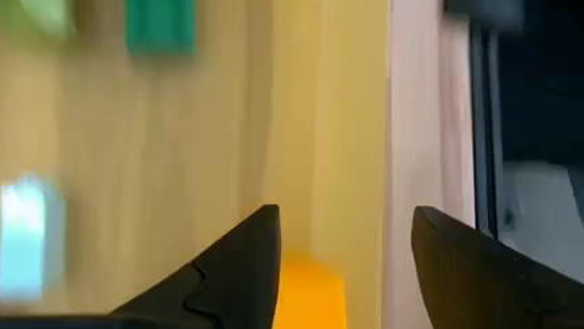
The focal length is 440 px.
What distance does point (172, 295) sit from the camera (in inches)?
2.51

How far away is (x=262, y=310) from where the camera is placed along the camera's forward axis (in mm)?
84

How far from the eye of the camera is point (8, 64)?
0.204 meters

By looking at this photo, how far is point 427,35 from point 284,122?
0.108 metres

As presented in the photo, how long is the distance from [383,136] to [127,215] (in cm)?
14.2

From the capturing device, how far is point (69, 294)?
0.202m

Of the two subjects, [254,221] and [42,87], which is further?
[42,87]

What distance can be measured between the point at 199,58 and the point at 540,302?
0.201 m

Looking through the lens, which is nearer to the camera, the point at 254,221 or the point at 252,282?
the point at 252,282

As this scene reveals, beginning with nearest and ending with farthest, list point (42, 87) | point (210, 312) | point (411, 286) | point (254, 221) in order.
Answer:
point (210, 312) < point (254, 221) < point (42, 87) < point (411, 286)

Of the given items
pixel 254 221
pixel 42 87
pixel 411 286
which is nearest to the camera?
pixel 254 221

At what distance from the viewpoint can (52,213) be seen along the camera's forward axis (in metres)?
0.184

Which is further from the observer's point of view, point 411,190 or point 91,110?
point 411,190

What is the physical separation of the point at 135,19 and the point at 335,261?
0.509 feet

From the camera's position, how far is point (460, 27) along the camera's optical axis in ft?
0.881

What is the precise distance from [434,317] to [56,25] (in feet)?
0.607

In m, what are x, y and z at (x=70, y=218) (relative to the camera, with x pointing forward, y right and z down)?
(0.205, -0.101, 0.025)

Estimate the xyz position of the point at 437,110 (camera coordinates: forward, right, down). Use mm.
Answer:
(260, 88, -33)

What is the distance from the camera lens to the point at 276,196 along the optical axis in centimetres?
23.1

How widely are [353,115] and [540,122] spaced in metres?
0.430

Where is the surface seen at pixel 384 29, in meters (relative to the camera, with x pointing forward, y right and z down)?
(0.256, 0.055, -0.081)

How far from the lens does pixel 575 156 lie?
0.596 meters

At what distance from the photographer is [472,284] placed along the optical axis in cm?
7.4
